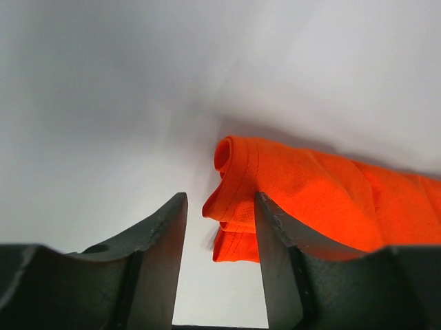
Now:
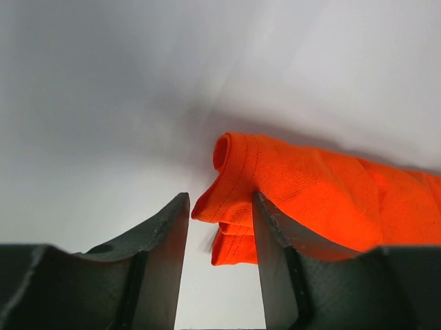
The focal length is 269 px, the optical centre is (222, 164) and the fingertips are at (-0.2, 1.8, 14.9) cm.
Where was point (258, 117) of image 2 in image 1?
[256, 119]
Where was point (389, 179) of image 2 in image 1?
[384, 181]
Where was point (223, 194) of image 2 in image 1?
[228, 194]
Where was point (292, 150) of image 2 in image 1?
[291, 152]
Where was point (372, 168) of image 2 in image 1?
[366, 169]
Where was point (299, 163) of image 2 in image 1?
[298, 165]
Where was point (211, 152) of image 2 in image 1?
[212, 152]
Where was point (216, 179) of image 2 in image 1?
[221, 180]
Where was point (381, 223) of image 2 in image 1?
[377, 222]
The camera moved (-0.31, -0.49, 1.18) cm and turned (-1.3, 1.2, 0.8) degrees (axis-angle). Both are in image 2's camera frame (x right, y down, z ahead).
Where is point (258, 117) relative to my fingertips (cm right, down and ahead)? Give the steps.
Same point in image 1: (256, 119)
Lens distortion: small
Without the rotation = (256, 119) rotated by (1.3, -1.2, -0.8) degrees = (250, 112)
Disparity in x = 250 − 258 = -8 px, too small to triangulate
Depth ≈ 17.8 cm
Right of the camera = (x − centre x) × depth ÷ focal length = (258 − 222) × 17.8 ÷ 269 = 2.4 cm
Down from the camera = (y − centre y) × depth ÷ focal length = (117 − 164) × 17.8 ÷ 269 = -3.1 cm
From the fingertips = (right, down, depth) − fingertips = (2.4, -3.1, 17.8) − (-0.2, 1.8, 14.9) = (2.6, -4.9, 2.9) cm
Between the fingers? no
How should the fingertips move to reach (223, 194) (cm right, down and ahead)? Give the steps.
Same point in image 1: (228, 194)
Lens distortion: small
Without the rotation = (228, 194) rotated by (1.3, -1.2, -0.8) degrees = (223, 188)
Disparity in y = 188 − 194 = -6 px, too small to triangulate
Depth ≈ 15.1 cm
Right of the camera = (x − centre x) × depth ÷ focal length = (223 − 222) × 15.1 ÷ 269 = 0.1 cm
Down from the camera = (y − centre y) × depth ÷ focal length = (194 − 164) × 15.1 ÷ 269 = 1.7 cm
From the fingertips = (right, down, depth) − fingertips = (0.1, 1.7, 15.1) − (-0.2, 1.8, 14.9) = (0.3, -0.1, 0.2) cm
Between the fingers? yes
